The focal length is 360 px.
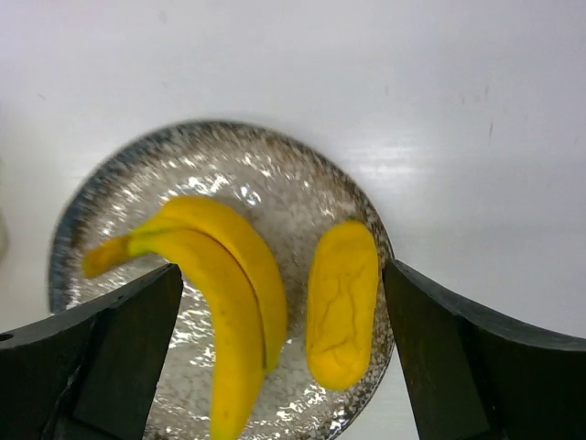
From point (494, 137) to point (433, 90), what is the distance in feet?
0.19

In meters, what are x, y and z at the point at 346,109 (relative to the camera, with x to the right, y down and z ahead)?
(0.039, -0.086, 0.275)

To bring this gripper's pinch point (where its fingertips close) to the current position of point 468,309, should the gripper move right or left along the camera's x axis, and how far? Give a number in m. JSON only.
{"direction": "right", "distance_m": 0.049}

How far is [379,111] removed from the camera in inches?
10.79

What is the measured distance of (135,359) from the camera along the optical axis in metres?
0.10

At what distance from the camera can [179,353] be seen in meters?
0.30

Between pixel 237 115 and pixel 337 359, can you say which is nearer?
pixel 337 359

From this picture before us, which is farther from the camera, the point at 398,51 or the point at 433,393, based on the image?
the point at 398,51

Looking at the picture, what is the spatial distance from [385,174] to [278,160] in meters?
0.08

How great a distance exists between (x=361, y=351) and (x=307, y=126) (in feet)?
0.55

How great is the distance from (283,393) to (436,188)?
0.20 meters

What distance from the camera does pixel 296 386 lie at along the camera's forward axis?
29.3cm

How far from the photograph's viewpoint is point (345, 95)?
0.898 feet

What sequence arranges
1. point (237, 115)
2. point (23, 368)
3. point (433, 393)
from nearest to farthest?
point (23, 368)
point (433, 393)
point (237, 115)

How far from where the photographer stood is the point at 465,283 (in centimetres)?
28.6

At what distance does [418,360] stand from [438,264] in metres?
0.19

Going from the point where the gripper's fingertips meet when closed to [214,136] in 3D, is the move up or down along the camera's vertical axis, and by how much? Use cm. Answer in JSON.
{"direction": "up", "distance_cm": 8.3}

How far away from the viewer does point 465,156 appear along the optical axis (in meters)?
0.28

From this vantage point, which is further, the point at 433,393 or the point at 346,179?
the point at 346,179

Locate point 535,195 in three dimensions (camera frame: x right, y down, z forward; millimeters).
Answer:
(185, -21, 276)

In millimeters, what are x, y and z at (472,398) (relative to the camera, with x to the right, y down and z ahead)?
(37, 37, 75)

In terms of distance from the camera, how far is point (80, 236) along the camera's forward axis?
0.28 metres

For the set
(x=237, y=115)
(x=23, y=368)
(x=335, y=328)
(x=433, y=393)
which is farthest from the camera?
(x=237, y=115)

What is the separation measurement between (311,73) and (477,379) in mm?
248

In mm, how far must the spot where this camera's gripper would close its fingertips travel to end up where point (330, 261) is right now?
93

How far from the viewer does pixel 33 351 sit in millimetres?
66

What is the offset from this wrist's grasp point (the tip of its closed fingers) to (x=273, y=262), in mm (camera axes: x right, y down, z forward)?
(-9, 7, 89)
